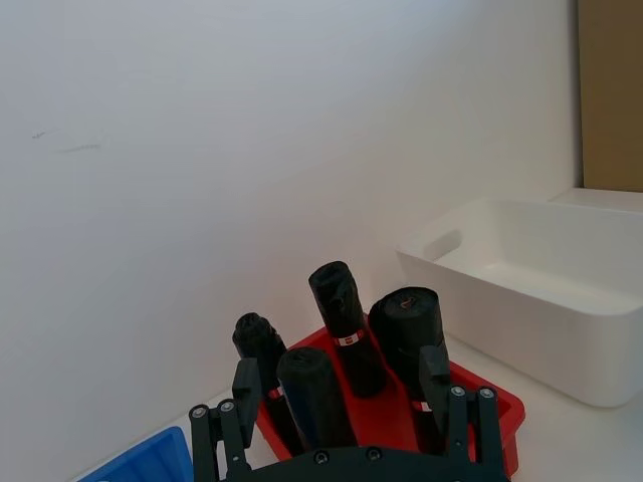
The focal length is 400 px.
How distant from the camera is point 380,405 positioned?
434 millimetres

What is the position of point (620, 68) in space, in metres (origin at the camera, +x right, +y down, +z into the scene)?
(0.517, -0.290, 0.682)

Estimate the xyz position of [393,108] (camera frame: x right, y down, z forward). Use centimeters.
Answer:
(10.5, -18.8, 58.9)

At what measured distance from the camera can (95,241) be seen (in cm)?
43.2

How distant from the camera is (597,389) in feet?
1.126

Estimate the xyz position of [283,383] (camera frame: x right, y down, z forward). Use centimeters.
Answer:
(-2.7, 10.3, 27.6)

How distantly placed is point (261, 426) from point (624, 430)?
0.317 m

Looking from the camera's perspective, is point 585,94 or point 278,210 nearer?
point 278,210

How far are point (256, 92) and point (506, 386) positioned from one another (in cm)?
44.1

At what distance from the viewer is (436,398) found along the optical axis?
0.156 metres

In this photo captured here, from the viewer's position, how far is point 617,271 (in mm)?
472

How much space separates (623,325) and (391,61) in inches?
17.35

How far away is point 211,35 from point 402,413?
0.473 metres

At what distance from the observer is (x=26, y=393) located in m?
0.420

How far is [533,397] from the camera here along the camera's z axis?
39.0 centimetres

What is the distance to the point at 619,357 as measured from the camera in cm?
32.1

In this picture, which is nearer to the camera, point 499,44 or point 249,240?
point 249,240

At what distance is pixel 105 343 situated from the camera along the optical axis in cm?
45.2

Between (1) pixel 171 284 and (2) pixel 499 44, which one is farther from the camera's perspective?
(2) pixel 499 44

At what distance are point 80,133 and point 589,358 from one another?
1.743 ft

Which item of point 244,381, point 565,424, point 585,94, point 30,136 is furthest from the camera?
point 585,94

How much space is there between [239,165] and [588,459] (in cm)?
45.6

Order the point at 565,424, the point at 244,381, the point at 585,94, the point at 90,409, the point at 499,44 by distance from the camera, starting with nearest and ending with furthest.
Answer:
the point at 244,381
the point at 565,424
the point at 90,409
the point at 499,44
the point at 585,94
